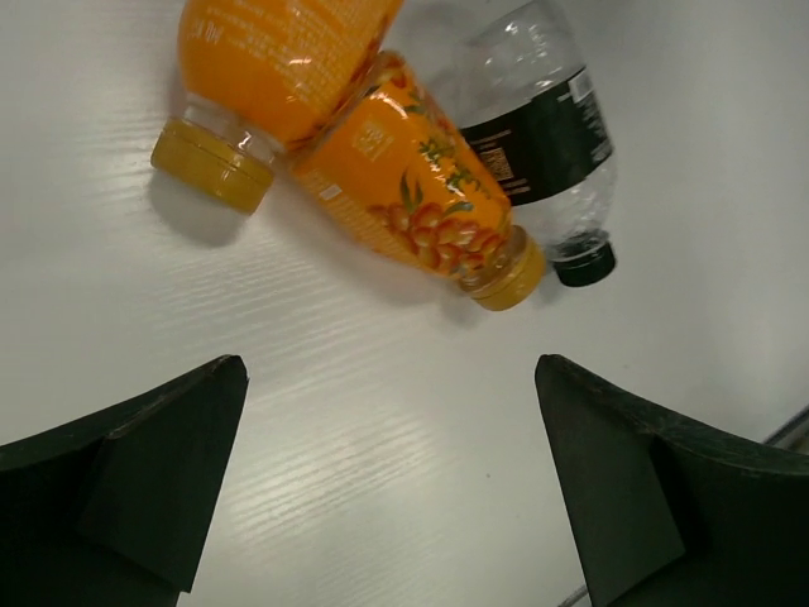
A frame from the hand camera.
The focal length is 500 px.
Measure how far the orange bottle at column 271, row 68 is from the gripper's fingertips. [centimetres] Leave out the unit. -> 9.8
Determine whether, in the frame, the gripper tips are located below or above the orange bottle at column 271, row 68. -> below
